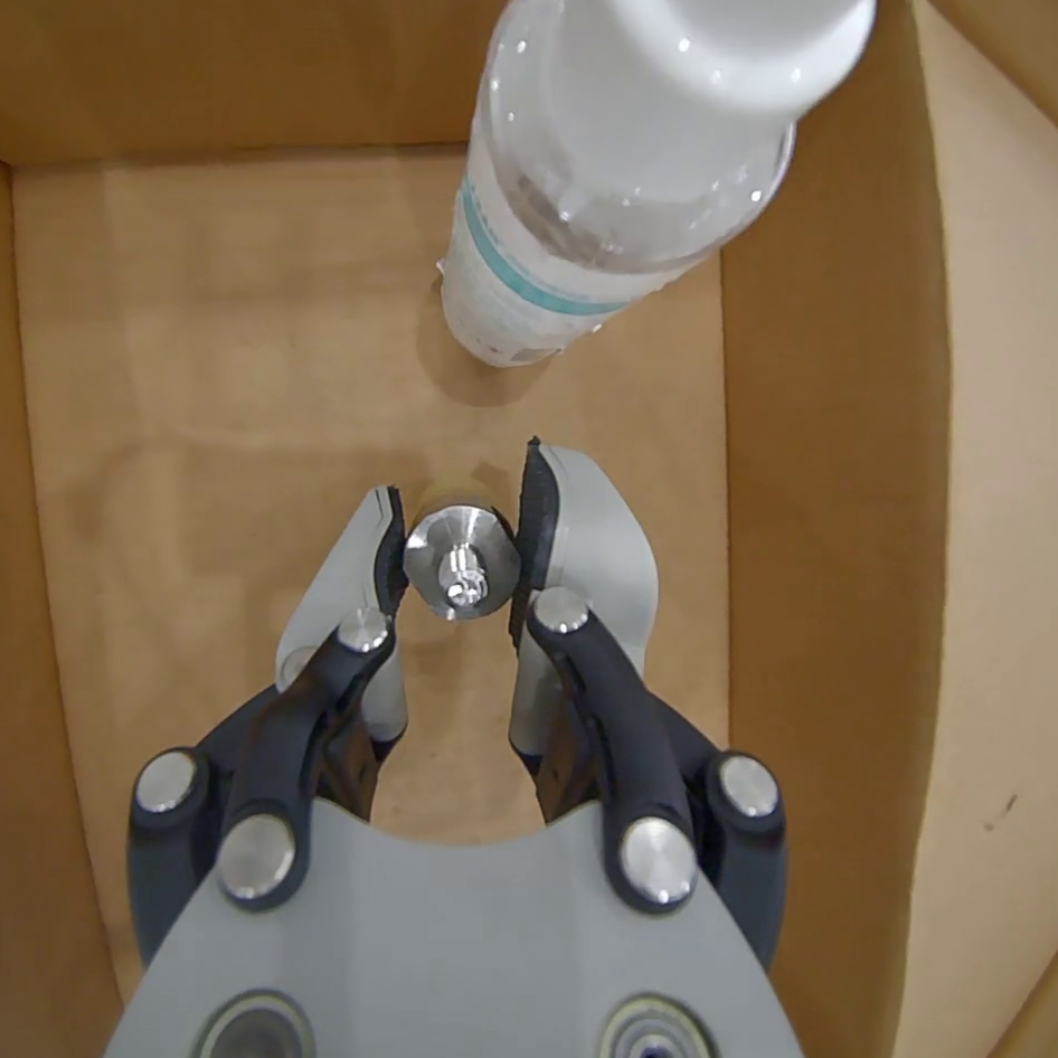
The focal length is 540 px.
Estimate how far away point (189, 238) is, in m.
0.145
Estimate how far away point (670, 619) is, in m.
0.170
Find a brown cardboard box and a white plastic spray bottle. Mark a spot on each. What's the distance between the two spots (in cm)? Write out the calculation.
Brown cardboard box: pixel (104, 361), depth: about 14.5 cm
White plastic spray bottle: pixel (651, 74), depth: about 4.5 cm
Gap across the image: about 12.0 cm
Depth gap = 14.5 - 4.5 = 10.0 cm
Distance = sqrt(gap across the image^2 + depth gap^2) = sqrt(12.0^2 + 10.0^2) = 15.6 cm
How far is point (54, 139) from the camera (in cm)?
12.8
